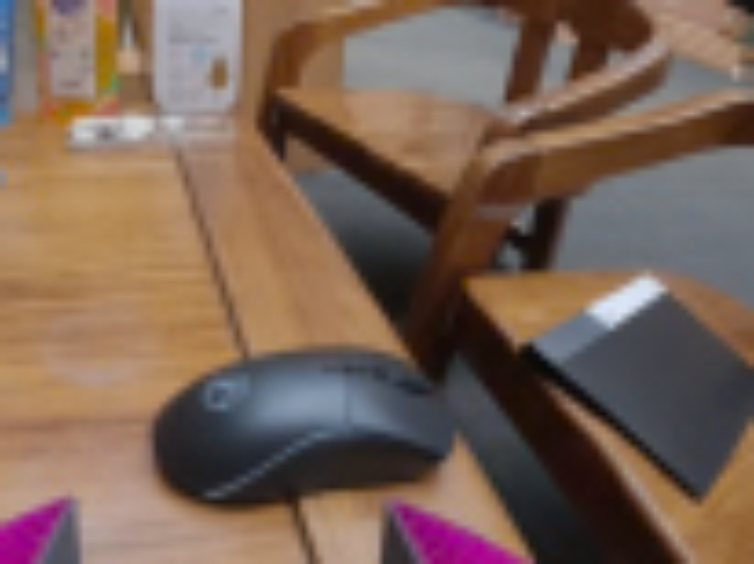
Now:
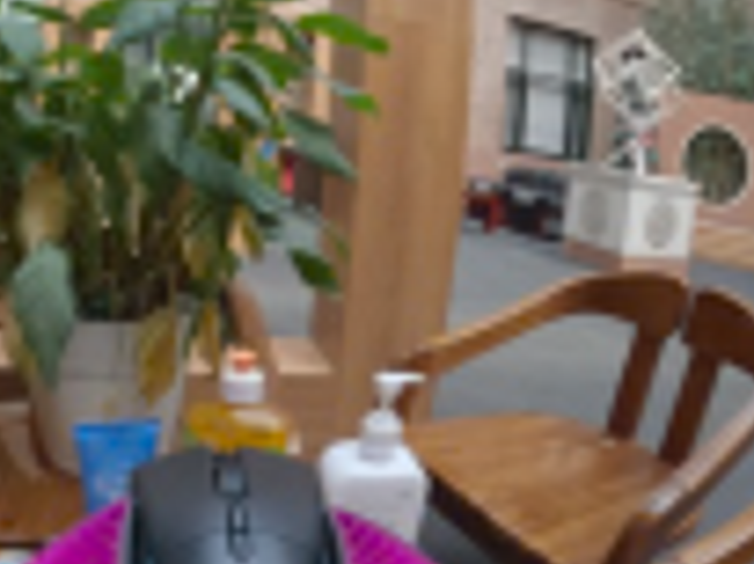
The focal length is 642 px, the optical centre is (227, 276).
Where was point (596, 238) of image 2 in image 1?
hidden
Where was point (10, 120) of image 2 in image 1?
out of view
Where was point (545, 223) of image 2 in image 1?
out of view
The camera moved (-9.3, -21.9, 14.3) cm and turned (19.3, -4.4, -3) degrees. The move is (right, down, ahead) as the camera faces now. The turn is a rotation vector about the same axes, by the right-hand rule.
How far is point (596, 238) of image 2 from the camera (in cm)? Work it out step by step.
In image 1: hidden, so can't triangulate
Depth by eye ~ 534.0 cm
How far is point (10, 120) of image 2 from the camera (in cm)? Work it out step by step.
In image 1: out of view, so can't triangulate
Depth by eye ~ 79.8 cm
